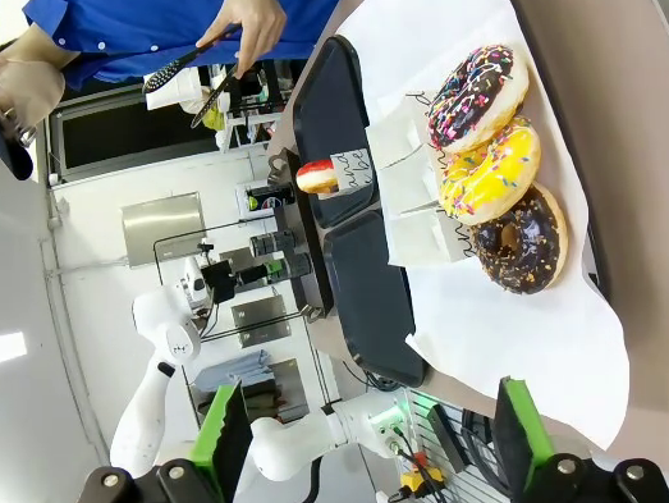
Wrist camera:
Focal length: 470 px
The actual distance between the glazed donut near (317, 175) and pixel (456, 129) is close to 32.5 centimeters.
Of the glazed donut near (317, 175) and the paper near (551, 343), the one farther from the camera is the glazed donut.
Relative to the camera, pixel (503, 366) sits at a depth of 41.6 centimeters.
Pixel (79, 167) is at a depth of 306.7 centimeters.
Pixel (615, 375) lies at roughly 28.4 centimeters from the camera.
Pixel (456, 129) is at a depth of 34.8 centimeters.
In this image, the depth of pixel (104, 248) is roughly 284.7 centimeters.
